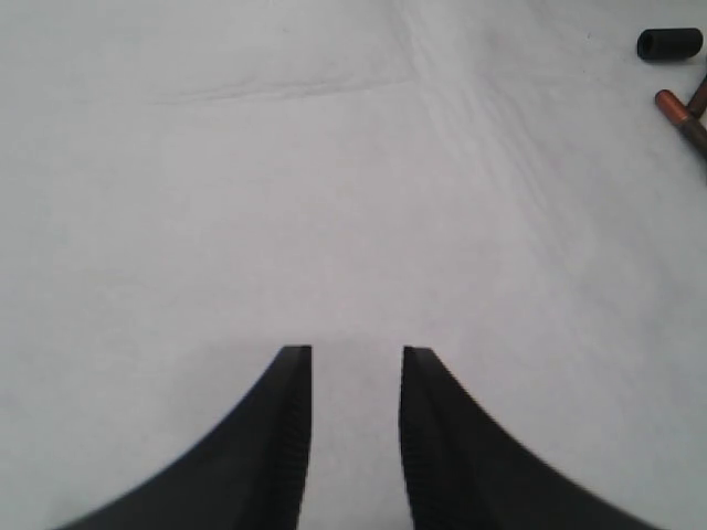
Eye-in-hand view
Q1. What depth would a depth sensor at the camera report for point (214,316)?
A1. 20.9 centimetres.

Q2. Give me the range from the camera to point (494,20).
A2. 34.5 centimetres.

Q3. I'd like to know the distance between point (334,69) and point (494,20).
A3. 11.5 centimetres.

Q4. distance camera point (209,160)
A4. 25.6 centimetres.

